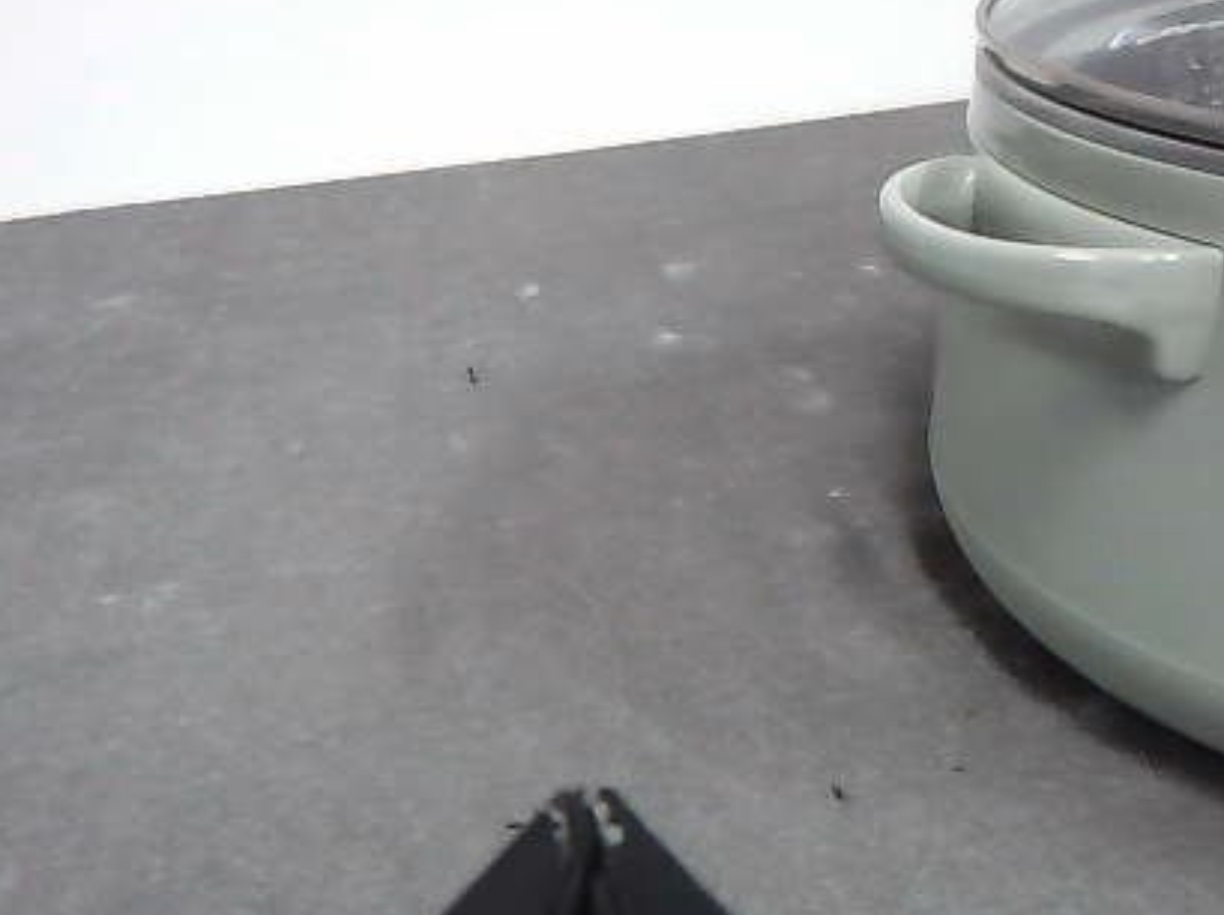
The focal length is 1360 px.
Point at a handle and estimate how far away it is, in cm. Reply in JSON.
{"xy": [1096, 273], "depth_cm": 24.0}
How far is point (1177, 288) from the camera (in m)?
0.239
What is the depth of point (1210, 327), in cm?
24.3
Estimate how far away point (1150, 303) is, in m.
0.241
